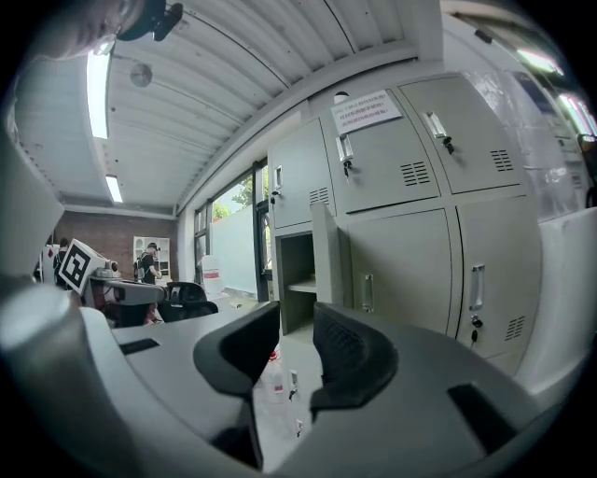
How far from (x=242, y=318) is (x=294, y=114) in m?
1.645

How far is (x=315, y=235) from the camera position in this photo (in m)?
0.186

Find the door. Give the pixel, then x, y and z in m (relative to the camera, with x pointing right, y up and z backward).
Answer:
(325,261), at (0.036, -0.034, -0.179)

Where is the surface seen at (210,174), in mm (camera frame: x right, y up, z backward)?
(-1491, 1051, -2079)

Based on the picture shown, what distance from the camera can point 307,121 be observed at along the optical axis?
49.4 cm

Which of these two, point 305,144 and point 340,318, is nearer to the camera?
point 340,318

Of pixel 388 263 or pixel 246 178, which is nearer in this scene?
pixel 388 263

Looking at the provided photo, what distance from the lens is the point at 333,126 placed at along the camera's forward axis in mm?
425

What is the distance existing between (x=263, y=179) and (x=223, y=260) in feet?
5.232

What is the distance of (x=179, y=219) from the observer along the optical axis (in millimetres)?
3402

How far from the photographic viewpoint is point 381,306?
0.329 meters

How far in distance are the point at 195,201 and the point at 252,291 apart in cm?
249.8

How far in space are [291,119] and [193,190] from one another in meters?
2.513

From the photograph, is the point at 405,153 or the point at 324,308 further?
the point at 405,153

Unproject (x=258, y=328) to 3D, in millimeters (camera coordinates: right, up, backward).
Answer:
(-25, -59, -79)

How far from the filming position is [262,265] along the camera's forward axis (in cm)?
165.6

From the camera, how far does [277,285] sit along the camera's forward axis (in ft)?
1.794

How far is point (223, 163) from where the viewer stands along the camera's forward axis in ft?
6.155
